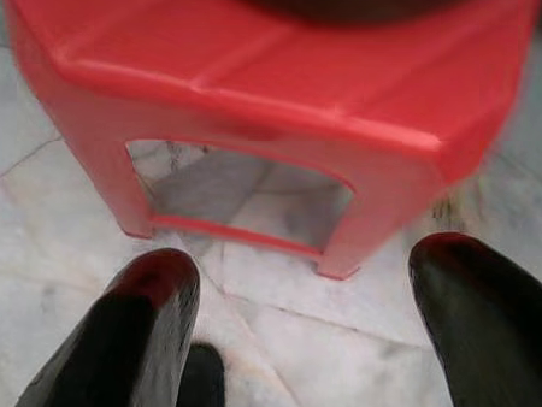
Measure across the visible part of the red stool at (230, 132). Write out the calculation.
Actual size ~ 24.3 cm
Endpoints: (62, 132), (496, 132)
Size in pixels = 496 - 62 = 434 px
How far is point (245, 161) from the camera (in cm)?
66.4
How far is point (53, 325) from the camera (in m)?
0.662
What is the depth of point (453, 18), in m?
0.221
